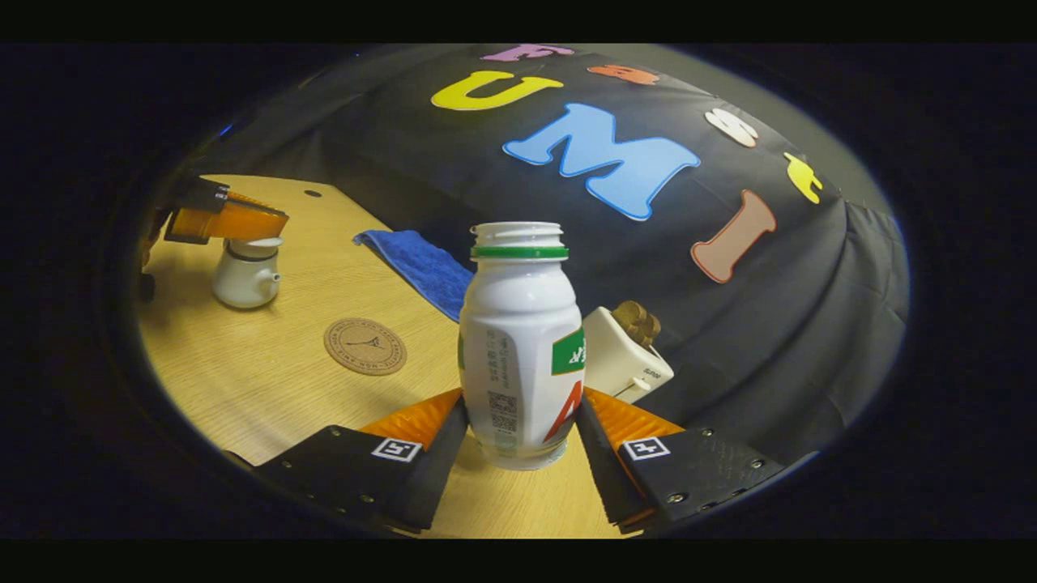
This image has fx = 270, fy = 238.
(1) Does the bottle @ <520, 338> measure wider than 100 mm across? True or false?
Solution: false
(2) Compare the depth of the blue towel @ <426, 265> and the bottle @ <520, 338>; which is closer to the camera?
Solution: the bottle
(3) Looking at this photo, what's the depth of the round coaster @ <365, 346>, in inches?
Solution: approximately 8.4 in
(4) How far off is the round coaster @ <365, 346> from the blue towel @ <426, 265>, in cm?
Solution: approximately 22.0 cm
